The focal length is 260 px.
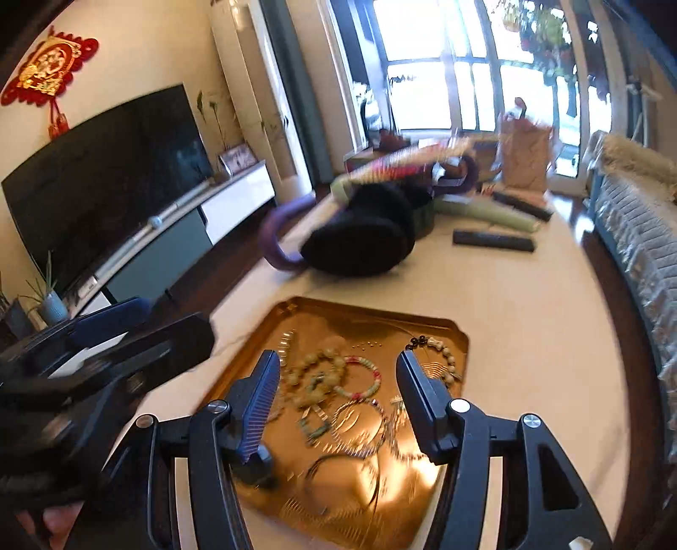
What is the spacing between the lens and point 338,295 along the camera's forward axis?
36.6 centimetres

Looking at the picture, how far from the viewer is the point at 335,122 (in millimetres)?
1737

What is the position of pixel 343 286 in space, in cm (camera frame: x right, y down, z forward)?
(1.0, -0.2, 38.0)

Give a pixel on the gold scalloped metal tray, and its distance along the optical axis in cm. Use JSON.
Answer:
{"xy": [383, 315], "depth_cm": 30.3}

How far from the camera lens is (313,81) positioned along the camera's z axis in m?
1.52

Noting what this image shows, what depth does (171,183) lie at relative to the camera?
1.08 m

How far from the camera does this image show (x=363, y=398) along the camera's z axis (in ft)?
0.79

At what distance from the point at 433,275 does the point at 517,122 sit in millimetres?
479

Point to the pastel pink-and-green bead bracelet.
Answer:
(365,377)

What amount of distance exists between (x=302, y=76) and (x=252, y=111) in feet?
1.83

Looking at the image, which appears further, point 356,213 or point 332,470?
point 356,213

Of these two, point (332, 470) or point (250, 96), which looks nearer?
point (332, 470)

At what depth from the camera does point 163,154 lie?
0.98 m

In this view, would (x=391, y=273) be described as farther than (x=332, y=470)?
Yes

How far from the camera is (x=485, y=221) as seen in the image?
16.93 inches

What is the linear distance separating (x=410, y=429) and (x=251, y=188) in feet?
4.99

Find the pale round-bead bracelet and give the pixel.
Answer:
[315,372]

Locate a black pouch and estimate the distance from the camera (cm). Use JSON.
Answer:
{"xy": [360, 237], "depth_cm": 30.6}

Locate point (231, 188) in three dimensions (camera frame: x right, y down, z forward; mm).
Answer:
(-582, -549, 1280)

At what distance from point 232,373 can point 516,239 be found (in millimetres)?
468

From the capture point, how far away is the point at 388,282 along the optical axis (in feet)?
1.20
